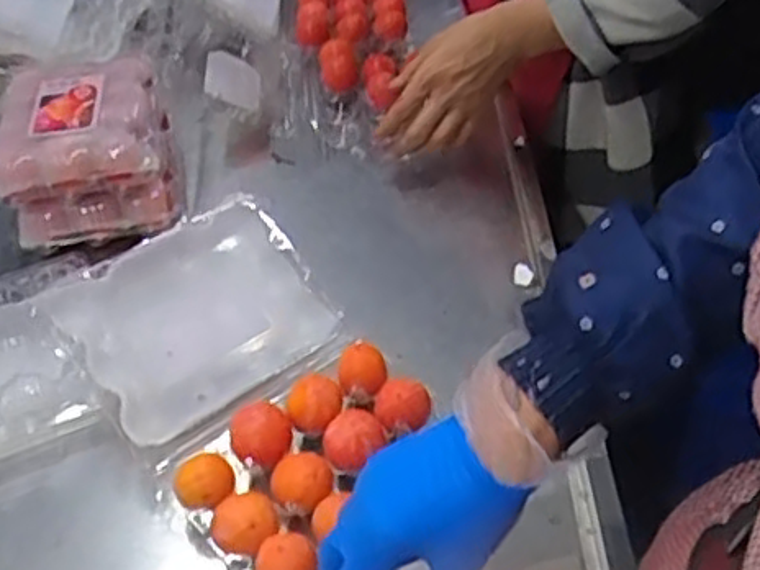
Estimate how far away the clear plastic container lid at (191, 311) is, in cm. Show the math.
Opposite edges: (87, 372), (290, 244)
Actual size ≈ 18.9 cm
Apparent size = √((290 − 87)² + (372 − 244)²) = 240 px
Focal length ≈ 910 px
Distance = focal length × actual size ÷ apparent size = 910 × 18.9 ÷ 240 = 71.7 cm
